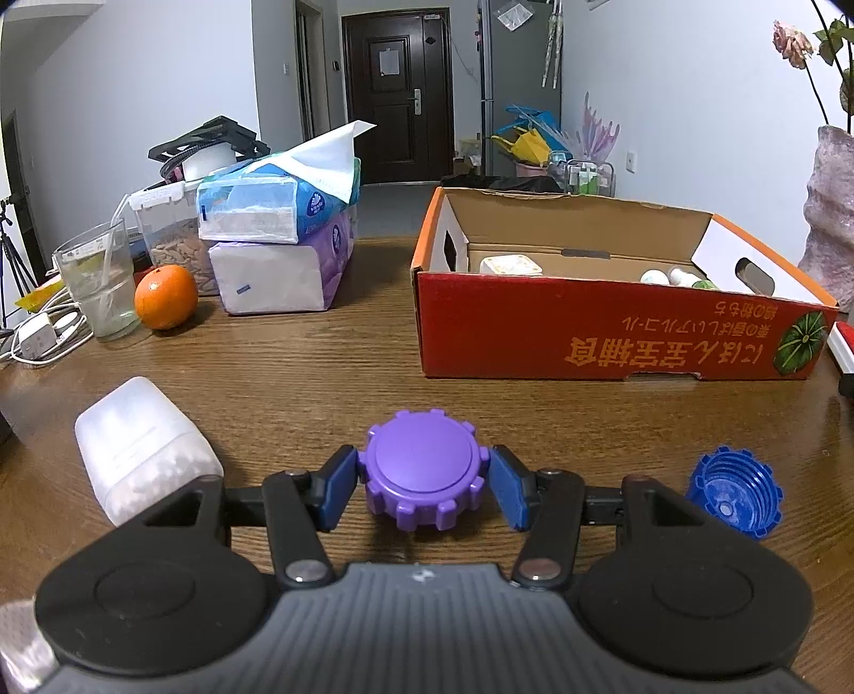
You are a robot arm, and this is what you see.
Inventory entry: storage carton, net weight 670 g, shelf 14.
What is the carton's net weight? The carton's net weight is 670 g.
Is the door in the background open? No, it's closed.
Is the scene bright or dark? Bright
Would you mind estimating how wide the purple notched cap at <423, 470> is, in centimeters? 4.6 centimeters
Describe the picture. A black gripper holds a purple notched cap above a wooden table with a red and orange cardboard box, a blue cap, an orange, a glass and tissue packs.
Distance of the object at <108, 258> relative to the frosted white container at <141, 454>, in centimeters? 26.3 centimeters
